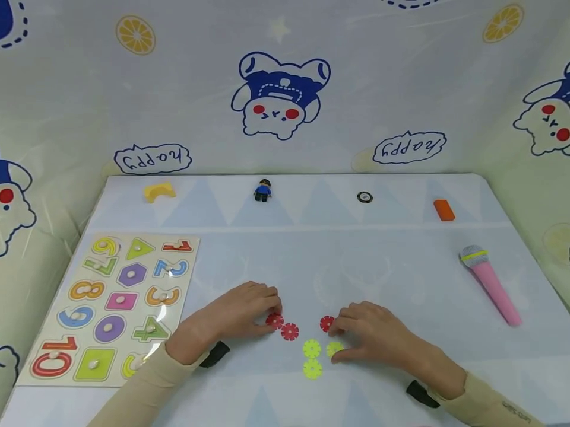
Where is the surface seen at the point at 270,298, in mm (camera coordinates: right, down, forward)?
(-23, 160, 472)

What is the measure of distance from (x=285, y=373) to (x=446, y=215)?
52.5 cm

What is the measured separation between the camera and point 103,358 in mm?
464

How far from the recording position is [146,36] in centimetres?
47.2

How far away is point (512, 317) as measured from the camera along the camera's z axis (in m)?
0.520

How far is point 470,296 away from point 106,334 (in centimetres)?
68.1

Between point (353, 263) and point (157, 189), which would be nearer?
point (353, 263)

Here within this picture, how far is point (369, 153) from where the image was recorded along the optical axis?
2.291ft

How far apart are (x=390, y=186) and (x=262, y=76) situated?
1.414 ft

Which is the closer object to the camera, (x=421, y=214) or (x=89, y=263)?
(x=89, y=263)

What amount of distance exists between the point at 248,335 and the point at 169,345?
11.8 centimetres

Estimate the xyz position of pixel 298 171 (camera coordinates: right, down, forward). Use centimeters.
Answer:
(3.6, -12.5, 74.3)

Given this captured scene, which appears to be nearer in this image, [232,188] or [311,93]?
[311,93]

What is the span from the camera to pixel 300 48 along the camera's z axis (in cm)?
49.8

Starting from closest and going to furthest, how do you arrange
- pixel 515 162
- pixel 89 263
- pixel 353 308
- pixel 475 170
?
pixel 353 308 < pixel 89 263 < pixel 515 162 < pixel 475 170

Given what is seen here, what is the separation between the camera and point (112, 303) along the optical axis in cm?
51.9

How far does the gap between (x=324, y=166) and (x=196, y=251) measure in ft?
1.284

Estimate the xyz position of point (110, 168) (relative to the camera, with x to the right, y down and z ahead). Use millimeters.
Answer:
(-422, -121, 691)

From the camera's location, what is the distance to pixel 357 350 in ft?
1.469

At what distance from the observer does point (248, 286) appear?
49.3cm

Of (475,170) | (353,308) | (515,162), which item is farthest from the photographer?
(475,170)

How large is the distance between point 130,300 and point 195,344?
0.209 metres

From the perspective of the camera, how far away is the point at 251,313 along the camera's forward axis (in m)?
0.435
